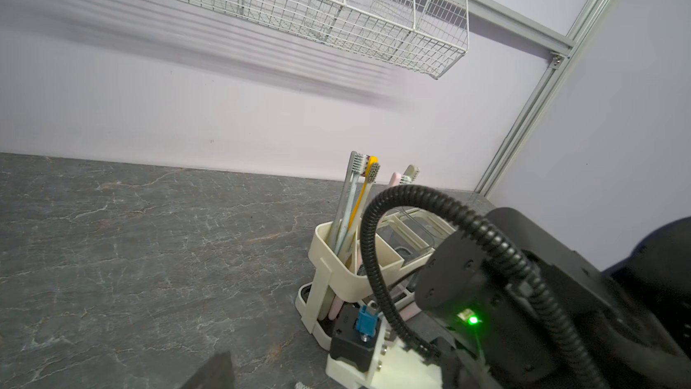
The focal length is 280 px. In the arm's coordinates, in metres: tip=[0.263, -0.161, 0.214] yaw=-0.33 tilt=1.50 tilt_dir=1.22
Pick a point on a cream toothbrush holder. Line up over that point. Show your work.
Cream toothbrush holder: at (336, 262)
Going straight down, the gripper lands: below the picture
Error right in the picture ≈ 0.029 m
Error up in the picture ≈ 0.154 m
Picture right, in the arm's axes = (cos(yaw), sin(yaw)) = (cos(-0.33), sin(-0.33)) = (0.946, -0.324)
Picture up, in the arm's axes = (-sin(yaw), cos(yaw)) = (0.324, 0.946)
Move = error right × picture right + error up × picture up = 0.029 × (0.946, -0.324) + 0.154 × (0.324, 0.946) = (0.077, 0.136) m
New position = tip + move = (0.263, -0.161) + (0.077, 0.136) = (0.340, -0.025) m
Distance to move = √(0.077² + 0.136²) = 0.156 m
Lined up before the move (within 0.02 m)? 0.156 ≥ 0.02, so no
